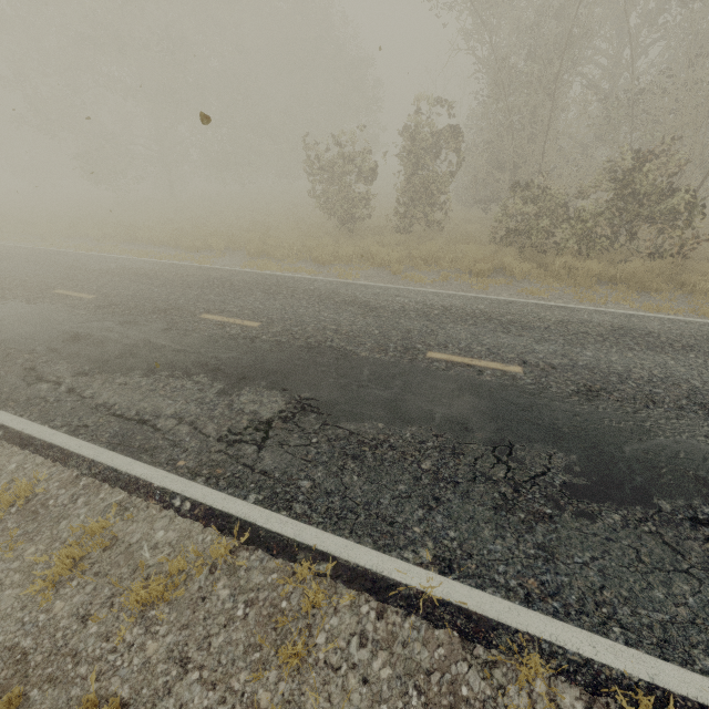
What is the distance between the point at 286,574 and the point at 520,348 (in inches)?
201

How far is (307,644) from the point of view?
278 cm

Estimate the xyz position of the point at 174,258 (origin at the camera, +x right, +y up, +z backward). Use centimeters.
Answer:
(-657, 350, -1293)

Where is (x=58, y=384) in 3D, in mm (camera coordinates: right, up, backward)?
(-4728, -486, -5656)

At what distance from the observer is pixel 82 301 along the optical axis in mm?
8680

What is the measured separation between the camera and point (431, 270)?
447 inches

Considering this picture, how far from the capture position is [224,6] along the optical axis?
22.6 metres

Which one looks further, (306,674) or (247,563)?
(247,563)

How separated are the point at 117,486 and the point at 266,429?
1.75m

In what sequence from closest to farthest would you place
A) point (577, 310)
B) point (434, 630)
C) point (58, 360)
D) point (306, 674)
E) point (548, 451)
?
point (306, 674), point (434, 630), point (548, 451), point (58, 360), point (577, 310)

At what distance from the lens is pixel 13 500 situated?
3.99 meters

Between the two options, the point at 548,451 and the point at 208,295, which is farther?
the point at 208,295

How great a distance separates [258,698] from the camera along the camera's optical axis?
2512 mm

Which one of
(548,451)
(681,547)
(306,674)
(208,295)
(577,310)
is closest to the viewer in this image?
(306,674)

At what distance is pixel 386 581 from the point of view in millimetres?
3053

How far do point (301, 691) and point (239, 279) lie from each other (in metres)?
9.38

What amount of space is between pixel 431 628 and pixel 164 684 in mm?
2026

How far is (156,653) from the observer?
2.75m

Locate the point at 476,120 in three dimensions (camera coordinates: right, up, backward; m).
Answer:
(7.14, 13.67, -20.69)

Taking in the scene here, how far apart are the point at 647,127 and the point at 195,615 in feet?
58.8

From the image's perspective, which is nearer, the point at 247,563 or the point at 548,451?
the point at 247,563

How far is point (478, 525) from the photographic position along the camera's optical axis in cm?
341

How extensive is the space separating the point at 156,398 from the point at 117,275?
7.47 meters
